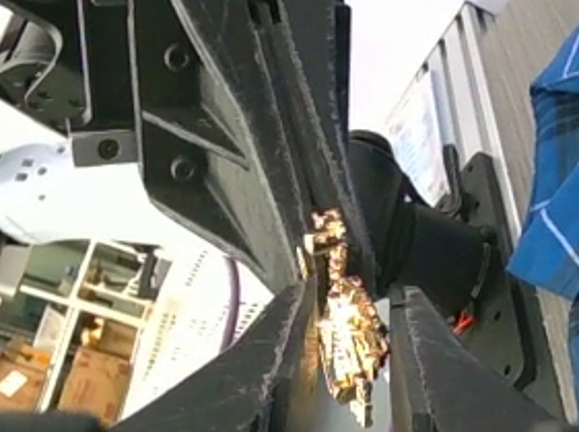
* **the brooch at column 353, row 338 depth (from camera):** 6 inches.
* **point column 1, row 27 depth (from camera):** 15 inches.
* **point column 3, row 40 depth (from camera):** 15 inches.
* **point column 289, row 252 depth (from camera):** 7 inches.
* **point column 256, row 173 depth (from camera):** 7 inches.
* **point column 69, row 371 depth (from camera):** 173 inches.
